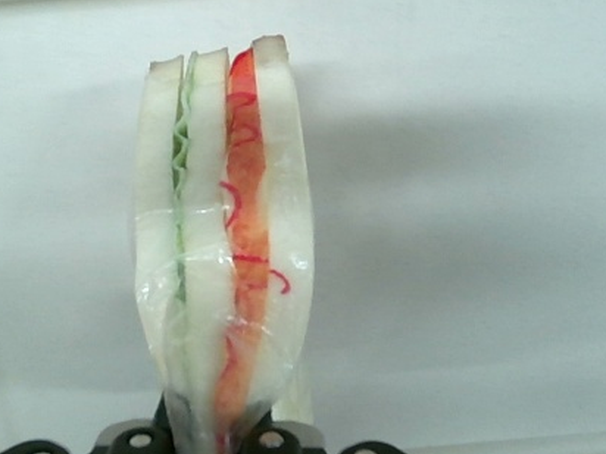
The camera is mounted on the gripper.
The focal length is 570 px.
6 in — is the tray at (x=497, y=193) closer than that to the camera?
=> No
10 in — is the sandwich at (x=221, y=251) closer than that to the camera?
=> Yes
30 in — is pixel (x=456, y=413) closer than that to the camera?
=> Yes
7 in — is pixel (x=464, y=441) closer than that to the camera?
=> No
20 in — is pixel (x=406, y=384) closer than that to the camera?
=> Yes
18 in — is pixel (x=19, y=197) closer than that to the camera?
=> Yes
